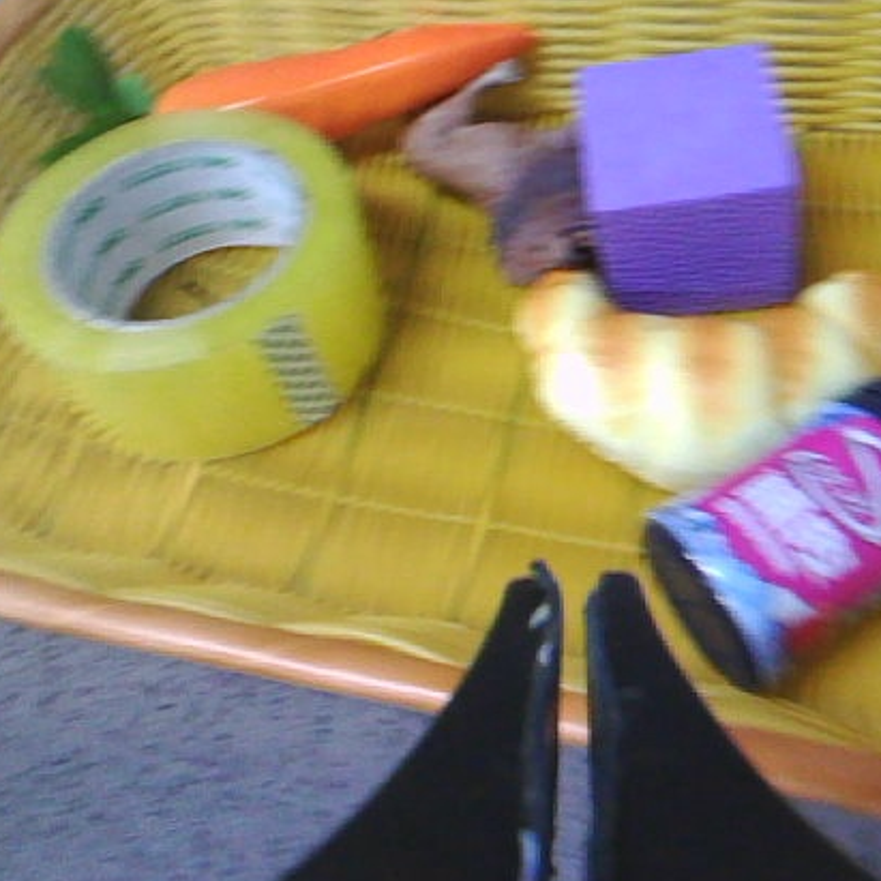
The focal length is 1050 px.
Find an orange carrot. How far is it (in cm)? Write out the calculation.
Pixel: (346, 88)
Endpoints: (340, 48), (357, 130)
Apparent span = √((357 - 340)² + (130 - 48)²) = 84 px
Real span ≈ 2.9 cm
Depth = focal length · real span / apparent span = 1050 · 2.9 / 84 = 36.2 cm
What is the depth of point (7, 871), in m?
0.272
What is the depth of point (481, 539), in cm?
30.6
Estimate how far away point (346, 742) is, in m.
0.282
